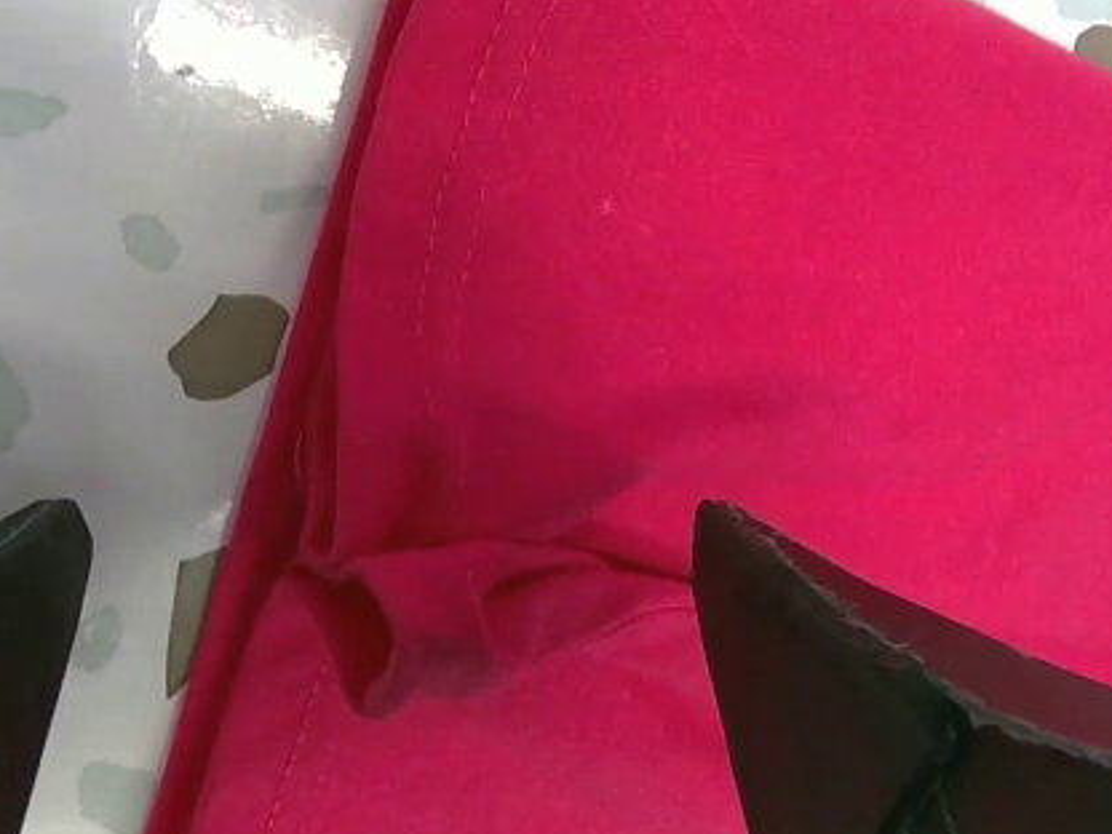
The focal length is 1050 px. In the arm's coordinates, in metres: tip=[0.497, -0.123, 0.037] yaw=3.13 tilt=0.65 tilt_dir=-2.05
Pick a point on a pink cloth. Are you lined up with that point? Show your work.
Pink cloth: at (712, 207)
Going straight down, the gripper lands at: (364, 492)
Error right in the image ≈ 0.063 m
Error up in the image ≈ 0.040 m
Image right, in the arm's axes = (cos(yaw), sin(yaw)) = (cos(3.13), sin(3.13)) = (-1.000, 0.012)
Image up, in the arm's axes = (-sin(yaw), cos(yaw)) = (-0.012, -1.000)
Move = error right · image right + error up · image up = 0.063 · (-1.000, 0.012) + 0.040 · (-0.012, -1.000) = (-0.063, -0.039) m
Target = tip + move = (0.497, -0.123) + (-0.063, -0.039) = (0.434, -0.162) m
Length of the move = √((-0.063)² + (-0.039)²) = 0.074 m
Lined up (within 0.02 m)? 0.074 ≥ 0.02, so no
